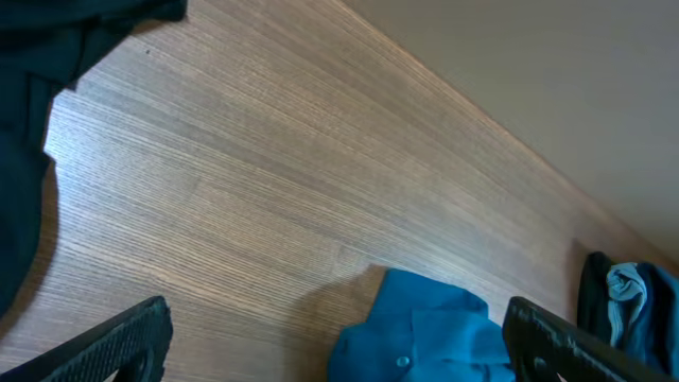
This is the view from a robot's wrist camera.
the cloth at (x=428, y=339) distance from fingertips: 26.6 centimeters
